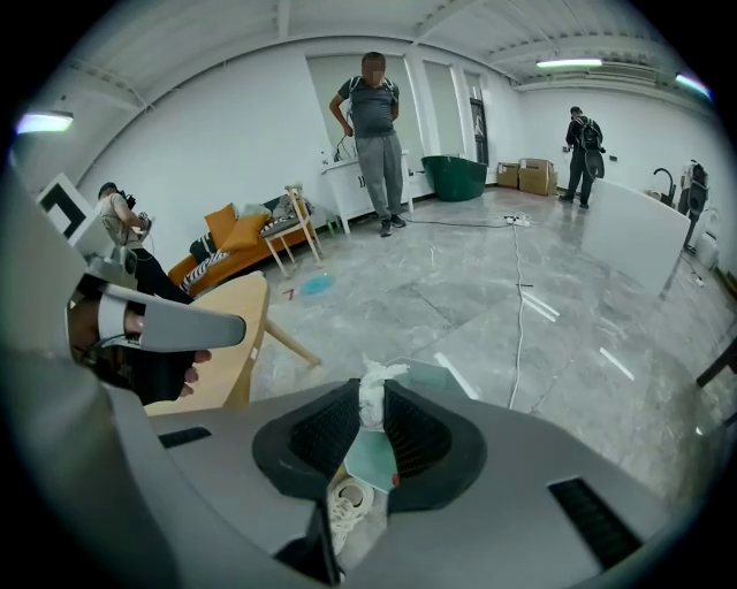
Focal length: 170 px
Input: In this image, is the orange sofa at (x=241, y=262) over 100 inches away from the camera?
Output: No.
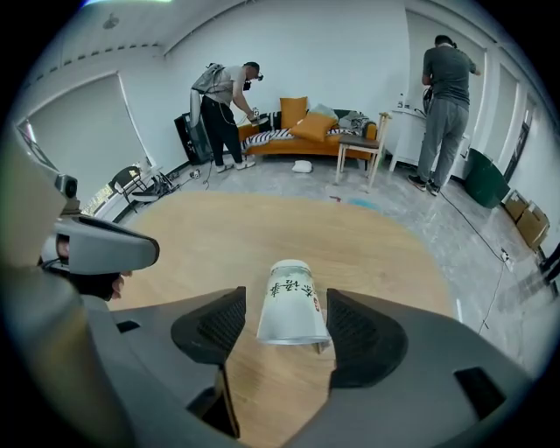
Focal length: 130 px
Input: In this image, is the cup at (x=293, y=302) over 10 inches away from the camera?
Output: No.
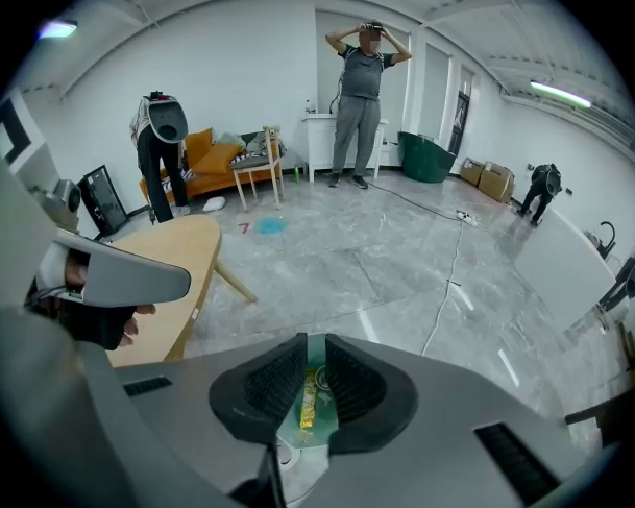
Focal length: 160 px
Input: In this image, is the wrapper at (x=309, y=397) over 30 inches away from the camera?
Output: No.
